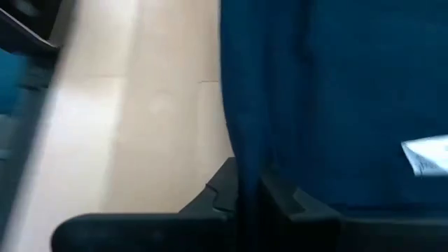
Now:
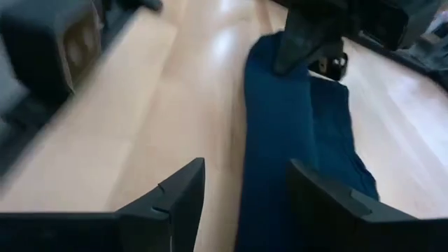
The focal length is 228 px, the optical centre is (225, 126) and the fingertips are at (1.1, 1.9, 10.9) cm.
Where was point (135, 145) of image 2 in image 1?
[128, 76]
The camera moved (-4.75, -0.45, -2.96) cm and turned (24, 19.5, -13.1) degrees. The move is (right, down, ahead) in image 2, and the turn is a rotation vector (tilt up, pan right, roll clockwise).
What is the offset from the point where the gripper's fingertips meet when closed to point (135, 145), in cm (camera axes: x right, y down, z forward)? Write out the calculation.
Same point in image 1: (128, 76)
Lens distortion: small
Corrected for the turn = (128, 76) rotated by (-24, -19.5, 13.1) degrees = (27, 137)
Parallax in x = 27 - 135 = -108 px
Pixels from centre = 27 - 225 = -198 px
Depth = (focal length · move right - pixels from centre · move ahead) / parallax = (228 · (-4.75) - (-198) · (-2.96)) / (-108) = (-1083 - 586.08) / (-108) = -1669.08 / (-108) = 15.5 cm
Right of the camera = (x - centre x) · depth / focal length = (135 - 225) · 15.5 / 228 = -6.1 cm
Down from the camera = (y - centre y) · depth / focal length = (145 - 126) · 15.5 / 228 = 1.3 cm
Offset = (right, down, depth) - fingertips = (-6.1, 1.3, 15.5) - (1.1, 1.9, 10.9) = (-7.2, -0.6, 4.6) cm
Between the fingers? no
